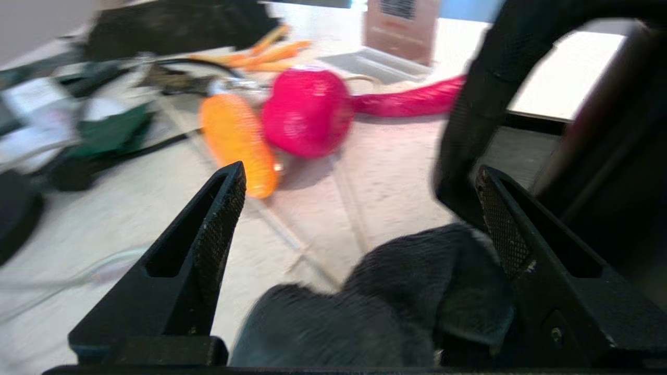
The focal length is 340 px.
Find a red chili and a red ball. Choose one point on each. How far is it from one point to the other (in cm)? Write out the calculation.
Red chili: pixel (424, 100), depth ≈ 32.6 cm
Red ball: pixel (309, 112), depth ≈ 25.6 cm
Offset in the image plane ≈ 11.1 cm
Depth offset = 32.6 − 25.6 = 7.0 cm
Total distance = √(offset in the image plane² + depth offset²) = √(11.1² + 7.0²) = 13.1 cm
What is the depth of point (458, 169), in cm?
15.8
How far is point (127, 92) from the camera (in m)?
0.385
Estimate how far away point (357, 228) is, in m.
0.259
